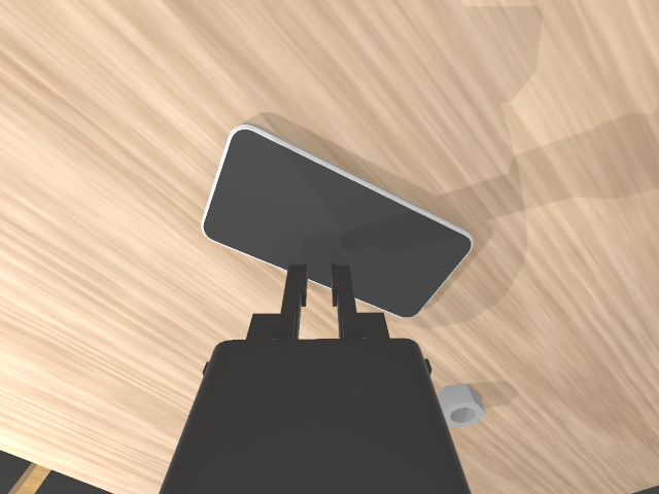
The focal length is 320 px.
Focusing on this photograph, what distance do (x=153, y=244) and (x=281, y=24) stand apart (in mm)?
148

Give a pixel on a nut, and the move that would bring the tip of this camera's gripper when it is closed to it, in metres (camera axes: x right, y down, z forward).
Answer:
(459, 399), offset (0.111, 0.109, 0.072)

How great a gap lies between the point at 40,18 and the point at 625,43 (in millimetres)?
270

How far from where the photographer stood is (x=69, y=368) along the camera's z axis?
264 mm

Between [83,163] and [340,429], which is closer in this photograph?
[340,429]

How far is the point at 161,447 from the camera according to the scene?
0.321 meters

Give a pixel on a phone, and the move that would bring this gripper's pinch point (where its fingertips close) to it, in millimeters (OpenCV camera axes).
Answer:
[328, 222], offset (6, -28, 3)

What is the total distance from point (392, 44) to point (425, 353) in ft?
0.689

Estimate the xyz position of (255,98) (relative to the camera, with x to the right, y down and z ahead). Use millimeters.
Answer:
(-37, -75, 160)

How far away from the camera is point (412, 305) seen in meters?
0.214

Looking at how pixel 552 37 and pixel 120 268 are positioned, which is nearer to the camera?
pixel 552 37

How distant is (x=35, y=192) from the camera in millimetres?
188

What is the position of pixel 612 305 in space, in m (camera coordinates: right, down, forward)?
(0.198, 0.041, 0.222)

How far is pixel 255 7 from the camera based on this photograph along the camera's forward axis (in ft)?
0.466

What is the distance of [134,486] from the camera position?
1.189ft

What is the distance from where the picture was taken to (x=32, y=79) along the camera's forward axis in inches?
6.21

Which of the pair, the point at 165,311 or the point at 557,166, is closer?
the point at 557,166

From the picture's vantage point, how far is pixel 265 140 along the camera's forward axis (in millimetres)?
162

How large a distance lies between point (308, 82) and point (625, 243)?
0.215 meters
